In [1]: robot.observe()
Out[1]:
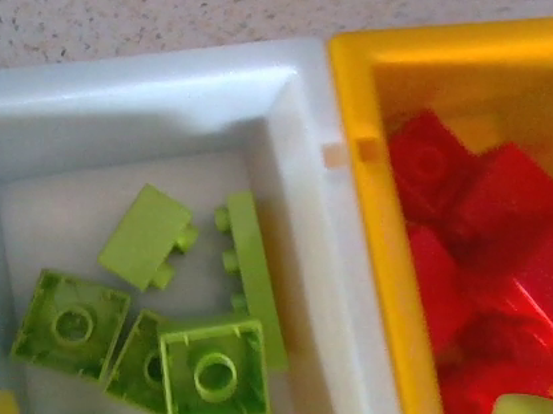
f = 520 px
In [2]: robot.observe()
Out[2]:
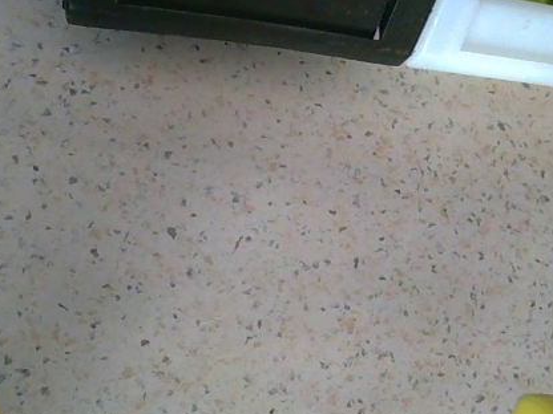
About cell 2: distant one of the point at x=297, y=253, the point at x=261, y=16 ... The point at x=297, y=253
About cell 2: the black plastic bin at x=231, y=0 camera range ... 16.5 cm
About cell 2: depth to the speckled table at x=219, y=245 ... 18.9 cm
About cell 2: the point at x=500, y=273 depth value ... 22.6 cm
